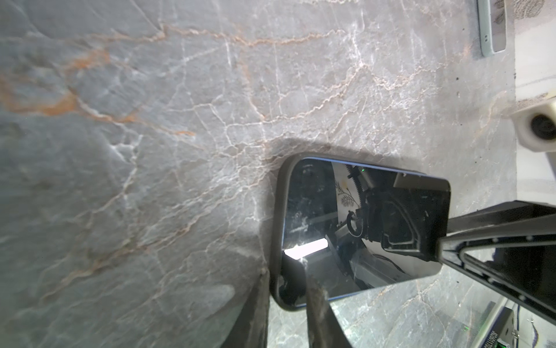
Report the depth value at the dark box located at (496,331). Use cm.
28.8 cm
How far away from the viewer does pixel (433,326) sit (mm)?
199 mm
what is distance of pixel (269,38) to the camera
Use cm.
9.9 cm
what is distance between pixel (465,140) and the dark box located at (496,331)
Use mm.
279 mm
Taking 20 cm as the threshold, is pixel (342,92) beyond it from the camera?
No
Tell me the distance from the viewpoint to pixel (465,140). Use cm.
23.8 cm
